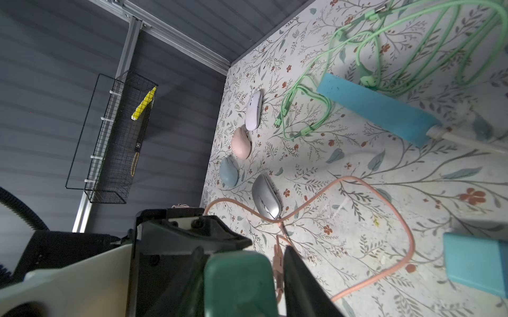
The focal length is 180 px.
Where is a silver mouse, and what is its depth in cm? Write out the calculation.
Position in the image: (266, 199)
Endpoints: (255, 180), (275, 219)
Apparent span = sqrt((275 - 255)^2 + (219 - 180)^2) = 44 px
True span: about 9.8 cm
Depth = focal length * true span / apparent span = 180 * 9.8 / 44 = 40.1 cm
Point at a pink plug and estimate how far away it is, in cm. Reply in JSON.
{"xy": [277, 260], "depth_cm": 35.6}
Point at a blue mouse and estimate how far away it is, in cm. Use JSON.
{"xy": [229, 171], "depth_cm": 54.5}
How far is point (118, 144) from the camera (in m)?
0.630
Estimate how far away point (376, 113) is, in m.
0.221
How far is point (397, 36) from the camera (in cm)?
26.5
